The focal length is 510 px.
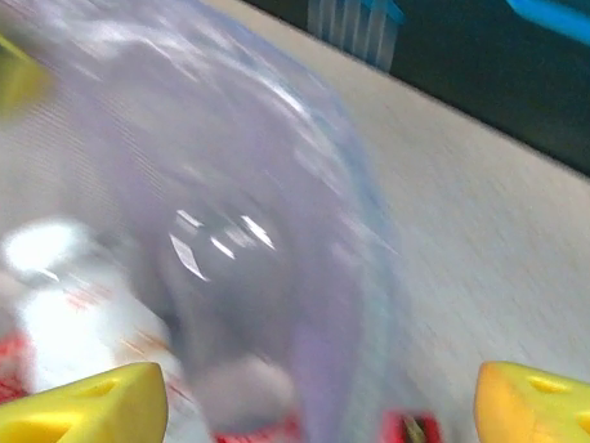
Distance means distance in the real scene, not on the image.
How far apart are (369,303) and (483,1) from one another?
0.438 meters

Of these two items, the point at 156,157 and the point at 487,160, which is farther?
the point at 487,160

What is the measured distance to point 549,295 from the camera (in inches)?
17.94

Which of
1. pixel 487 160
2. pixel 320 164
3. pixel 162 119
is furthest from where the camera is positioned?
pixel 487 160

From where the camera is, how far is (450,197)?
51.8 cm

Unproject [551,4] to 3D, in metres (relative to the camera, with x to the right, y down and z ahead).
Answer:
(0.235, -0.198, 0.442)

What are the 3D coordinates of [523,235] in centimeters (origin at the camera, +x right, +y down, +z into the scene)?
(22.7, 1.3, 49.2)

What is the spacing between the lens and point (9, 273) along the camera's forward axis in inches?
10.37

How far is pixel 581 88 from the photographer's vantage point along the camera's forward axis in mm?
473

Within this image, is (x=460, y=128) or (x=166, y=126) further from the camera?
(x=460, y=128)

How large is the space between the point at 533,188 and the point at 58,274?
46.2 cm

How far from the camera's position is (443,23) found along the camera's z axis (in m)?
0.527

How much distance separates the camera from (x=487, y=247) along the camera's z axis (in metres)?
0.484

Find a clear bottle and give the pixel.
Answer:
(220, 326)

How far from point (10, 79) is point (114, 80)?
0.043 meters

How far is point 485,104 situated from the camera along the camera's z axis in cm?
56.0

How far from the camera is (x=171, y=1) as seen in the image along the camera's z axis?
0.217 m

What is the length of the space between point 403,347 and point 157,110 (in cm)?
29.2
